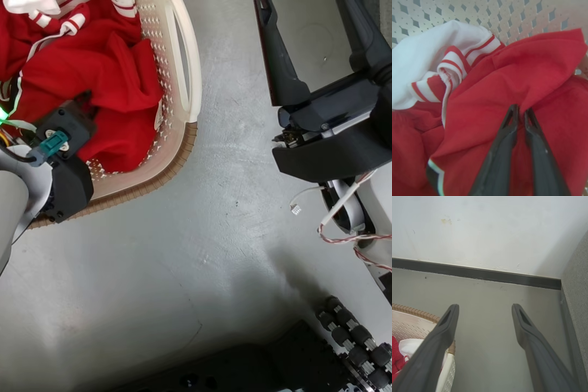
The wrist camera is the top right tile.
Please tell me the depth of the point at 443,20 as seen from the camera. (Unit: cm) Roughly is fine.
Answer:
It's roughly 14 cm from the lens.
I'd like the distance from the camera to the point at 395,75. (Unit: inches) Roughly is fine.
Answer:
Approximately 5 in.
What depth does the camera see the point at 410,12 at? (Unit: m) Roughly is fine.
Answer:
0.13 m from the camera.
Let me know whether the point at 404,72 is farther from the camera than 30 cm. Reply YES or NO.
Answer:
NO
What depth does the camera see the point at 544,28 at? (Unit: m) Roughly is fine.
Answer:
Roughly 0.10 m.
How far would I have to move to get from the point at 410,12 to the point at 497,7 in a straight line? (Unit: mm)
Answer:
I get 76 mm.
